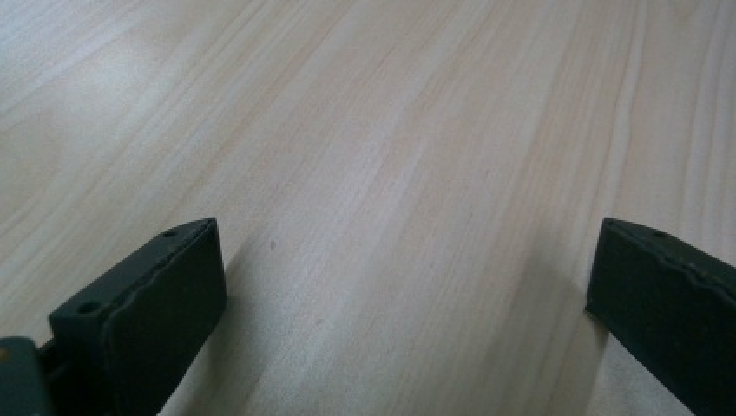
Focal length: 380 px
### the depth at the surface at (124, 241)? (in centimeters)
10.5 centimeters

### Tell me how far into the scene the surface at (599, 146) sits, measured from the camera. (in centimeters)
12.0 centimeters

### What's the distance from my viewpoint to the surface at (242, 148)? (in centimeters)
11.9 centimeters

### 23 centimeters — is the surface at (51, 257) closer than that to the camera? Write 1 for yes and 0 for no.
1

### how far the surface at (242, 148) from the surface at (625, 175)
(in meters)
0.120 meters

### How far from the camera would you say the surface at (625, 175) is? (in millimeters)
115 millimeters

